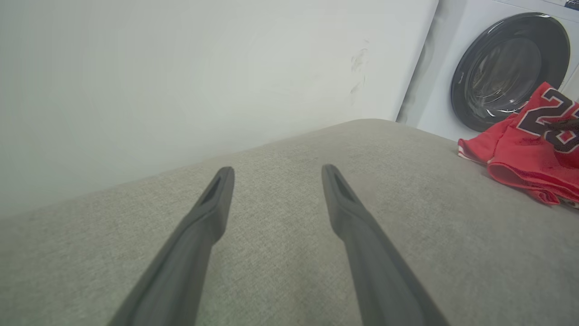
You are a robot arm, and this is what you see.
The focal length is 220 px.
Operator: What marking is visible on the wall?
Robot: Faint scuff marks
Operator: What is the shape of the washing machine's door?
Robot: The door of the washing machine is round.
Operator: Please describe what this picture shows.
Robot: Two dark gripper fingers extend over a speckled grey surface beside a pale wall, with a red garment bearing dark numerals and a white front-loading washing machine at the right.
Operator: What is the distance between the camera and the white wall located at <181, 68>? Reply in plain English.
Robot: Its depth is about 354 millimetres.
